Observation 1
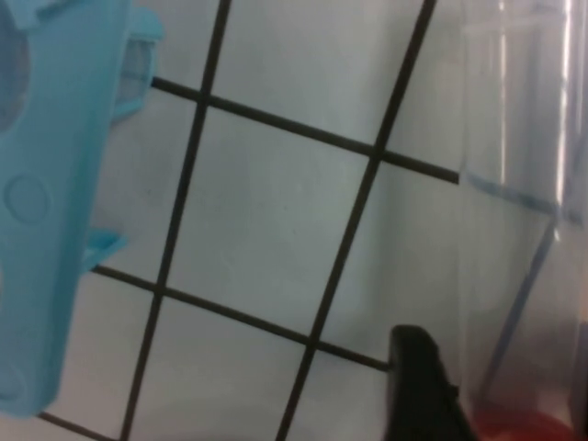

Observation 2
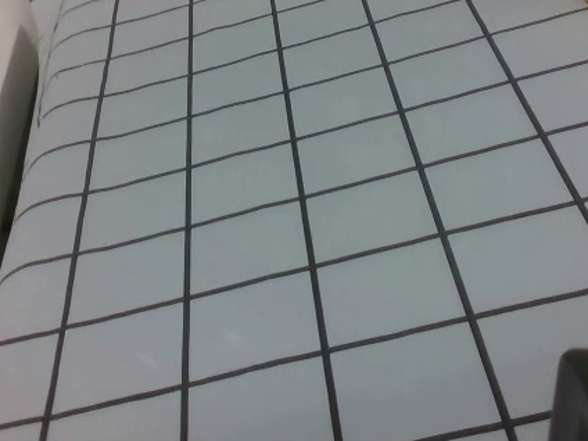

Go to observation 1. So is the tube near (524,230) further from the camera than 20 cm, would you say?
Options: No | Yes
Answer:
No
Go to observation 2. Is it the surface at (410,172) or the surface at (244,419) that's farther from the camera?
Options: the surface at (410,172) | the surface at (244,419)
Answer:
the surface at (410,172)
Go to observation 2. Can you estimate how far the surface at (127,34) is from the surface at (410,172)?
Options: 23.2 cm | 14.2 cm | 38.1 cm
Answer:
23.2 cm
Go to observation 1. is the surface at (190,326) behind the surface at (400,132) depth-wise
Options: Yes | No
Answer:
Yes
